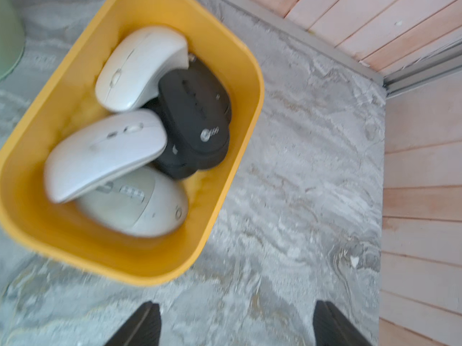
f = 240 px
the shallow yellow plastic storage box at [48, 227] lateral position vs fingertips	0.157 m left
left or right from the fingertips to the slim white mouse at [151, 52]	Left
gripper-frame vertical shift to the slim white mouse at [151, 52]	0.085 m up
the shallow yellow plastic storage box forward separation from the gripper tips along the approach axis	0.095 m
